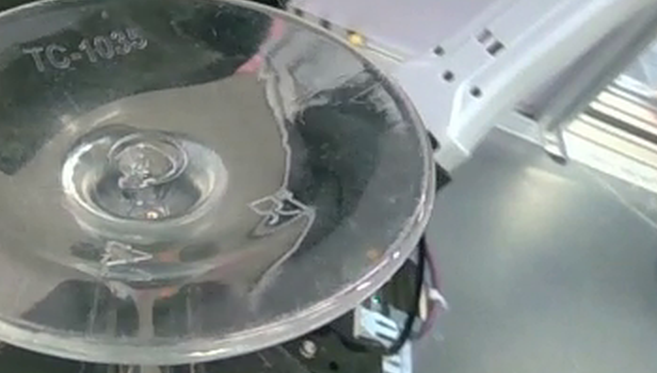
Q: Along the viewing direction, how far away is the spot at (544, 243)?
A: Roughly 765 millimeters.
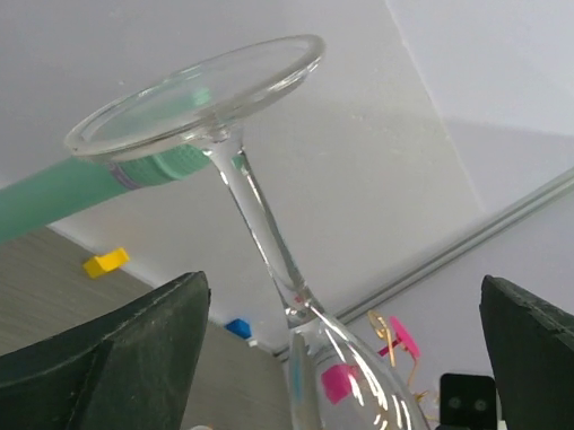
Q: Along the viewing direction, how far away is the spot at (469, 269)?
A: Roughly 1028 millimeters.
